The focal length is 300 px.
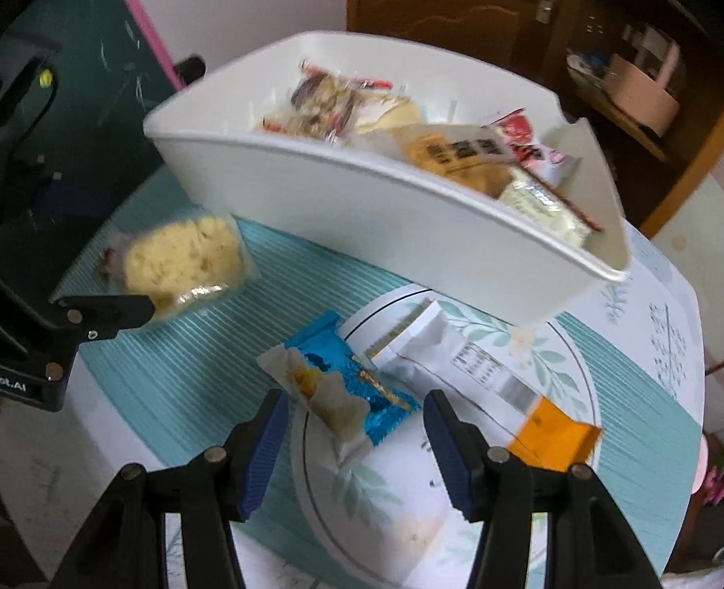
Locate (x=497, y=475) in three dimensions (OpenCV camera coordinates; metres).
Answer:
(0.037, 0.048, 0.064)

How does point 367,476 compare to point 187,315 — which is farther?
point 187,315

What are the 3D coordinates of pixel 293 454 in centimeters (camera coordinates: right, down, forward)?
(-3.6, 8.3, 13.8)

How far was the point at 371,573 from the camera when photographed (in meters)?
0.107

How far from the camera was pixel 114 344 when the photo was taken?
6.24 inches

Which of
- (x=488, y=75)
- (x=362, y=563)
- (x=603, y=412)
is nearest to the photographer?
(x=362, y=563)

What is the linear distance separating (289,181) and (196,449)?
15.6 centimetres

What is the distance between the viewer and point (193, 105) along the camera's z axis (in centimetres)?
18.1

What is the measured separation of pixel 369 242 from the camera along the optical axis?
0.172 meters

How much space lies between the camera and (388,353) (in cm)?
16.0

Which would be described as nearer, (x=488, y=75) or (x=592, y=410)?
(x=592, y=410)

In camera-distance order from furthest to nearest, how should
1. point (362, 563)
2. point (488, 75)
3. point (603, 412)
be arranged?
point (488, 75)
point (603, 412)
point (362, 563)

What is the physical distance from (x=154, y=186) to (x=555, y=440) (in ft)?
1.210

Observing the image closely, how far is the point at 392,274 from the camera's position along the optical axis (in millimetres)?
193

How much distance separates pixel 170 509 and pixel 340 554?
4.06 inches

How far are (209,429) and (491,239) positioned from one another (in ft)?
0.571

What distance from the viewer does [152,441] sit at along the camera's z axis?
13.2cm

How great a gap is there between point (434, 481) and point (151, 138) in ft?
0.910

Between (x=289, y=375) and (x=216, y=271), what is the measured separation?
0.075 m

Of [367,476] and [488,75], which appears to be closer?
[367,476]

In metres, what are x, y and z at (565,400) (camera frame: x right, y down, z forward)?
(0.134, 0.066, 0.156)

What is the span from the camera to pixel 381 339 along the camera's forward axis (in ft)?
0.564

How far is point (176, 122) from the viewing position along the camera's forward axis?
0.173m
